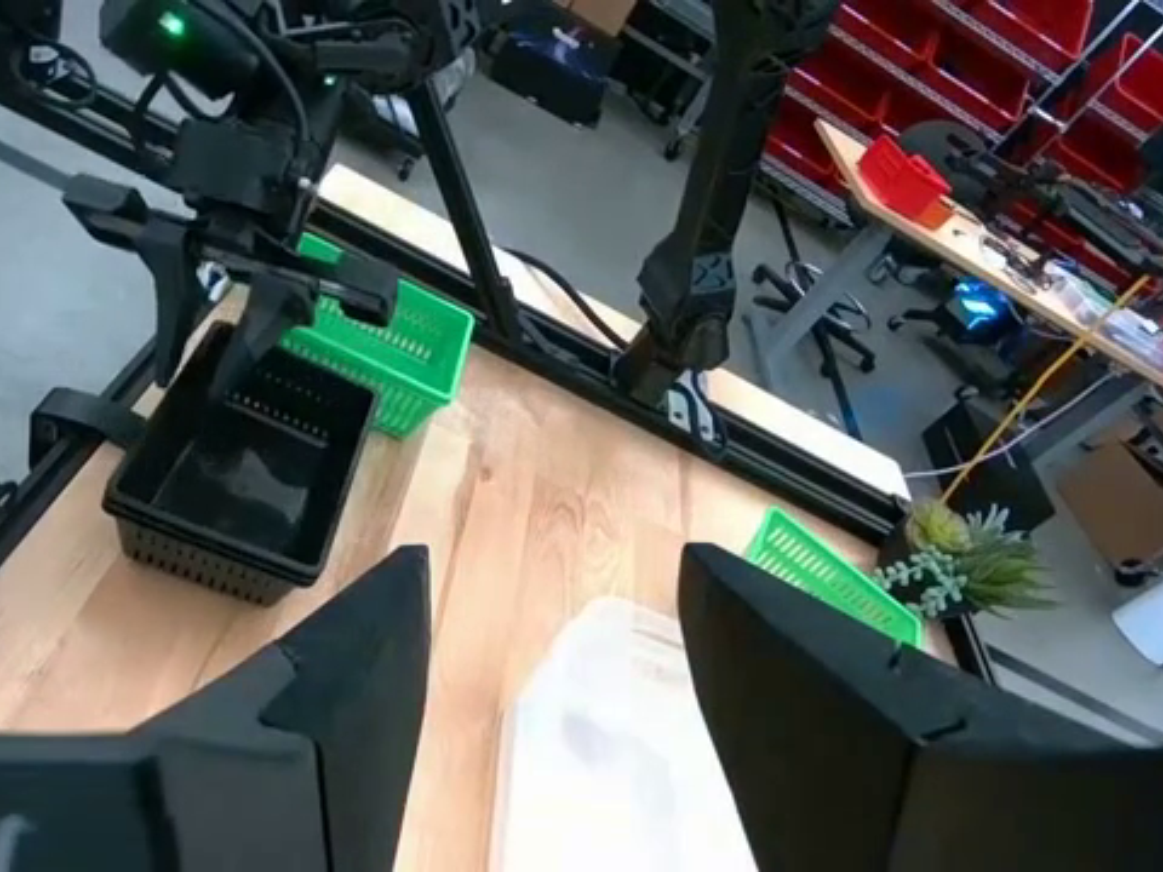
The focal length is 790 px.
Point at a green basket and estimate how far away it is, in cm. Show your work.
Position in the image: (791, 553)
Endpoints: (759, 533), (918, 620)
Apparent size = √((918 − 759)² + (620 − 533)²) = 181 px
Physical size ≈ 13.7 cm
Distance from the camera = focal length × physical size ÷ apparent size = 790 × 13.7 ÷ 181 = 59.8 cm
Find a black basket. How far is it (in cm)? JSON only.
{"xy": [224, 497], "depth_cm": 46.7}
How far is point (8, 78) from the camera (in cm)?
61.2
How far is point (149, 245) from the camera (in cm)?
40.3
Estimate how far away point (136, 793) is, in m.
0.04
